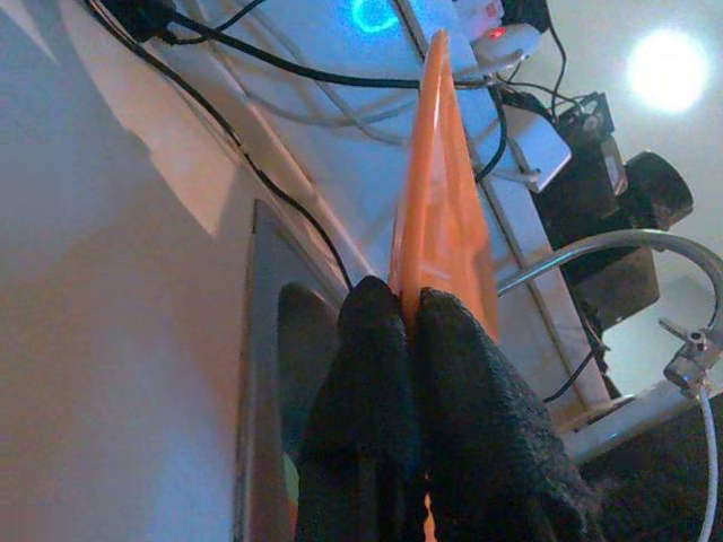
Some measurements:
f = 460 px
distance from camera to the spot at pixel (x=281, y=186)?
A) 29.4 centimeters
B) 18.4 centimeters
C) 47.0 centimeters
C

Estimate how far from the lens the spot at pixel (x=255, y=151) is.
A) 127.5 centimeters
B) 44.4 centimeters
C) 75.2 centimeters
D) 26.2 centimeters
B

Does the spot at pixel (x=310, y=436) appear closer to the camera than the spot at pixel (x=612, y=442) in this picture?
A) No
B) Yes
B

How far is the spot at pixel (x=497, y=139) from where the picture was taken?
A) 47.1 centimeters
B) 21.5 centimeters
A

